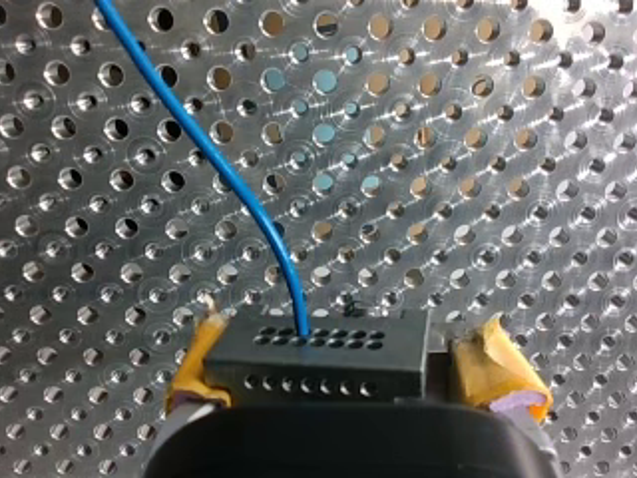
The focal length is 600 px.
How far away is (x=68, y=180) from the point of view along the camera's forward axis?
27.7 cm

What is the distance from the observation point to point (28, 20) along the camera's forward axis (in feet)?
0.836

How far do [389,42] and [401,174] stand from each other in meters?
0.058

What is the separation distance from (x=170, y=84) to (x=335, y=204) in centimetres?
9.0

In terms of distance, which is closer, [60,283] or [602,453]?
[60,283]

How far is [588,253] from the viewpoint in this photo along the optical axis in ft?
0.948

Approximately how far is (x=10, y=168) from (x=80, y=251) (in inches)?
1.85

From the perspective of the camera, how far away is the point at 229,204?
28.1cm

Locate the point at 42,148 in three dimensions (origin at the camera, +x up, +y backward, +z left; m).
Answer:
(0.040, -0.273, 0.122)

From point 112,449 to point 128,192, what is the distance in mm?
142

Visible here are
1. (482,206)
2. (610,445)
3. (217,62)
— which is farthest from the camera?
(610,445)

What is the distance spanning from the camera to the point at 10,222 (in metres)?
0.282

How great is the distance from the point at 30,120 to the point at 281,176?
110mm

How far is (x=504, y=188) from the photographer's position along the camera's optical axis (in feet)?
0.917

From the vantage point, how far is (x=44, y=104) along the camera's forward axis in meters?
0.265

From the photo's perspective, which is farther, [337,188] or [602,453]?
[602,453]

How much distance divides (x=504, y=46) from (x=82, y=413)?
0.904ft

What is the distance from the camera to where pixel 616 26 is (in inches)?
10.07

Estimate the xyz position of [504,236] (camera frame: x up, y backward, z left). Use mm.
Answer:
(1, -288, -90)

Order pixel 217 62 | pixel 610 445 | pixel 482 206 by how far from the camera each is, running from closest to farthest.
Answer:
pixel 217 62 → pixel 482 206 → pixel 610 445

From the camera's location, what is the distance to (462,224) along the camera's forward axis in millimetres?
285

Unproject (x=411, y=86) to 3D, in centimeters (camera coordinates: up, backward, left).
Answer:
(6.7, -26.4, -4.1)

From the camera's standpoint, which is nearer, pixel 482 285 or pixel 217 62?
pixel 217 62
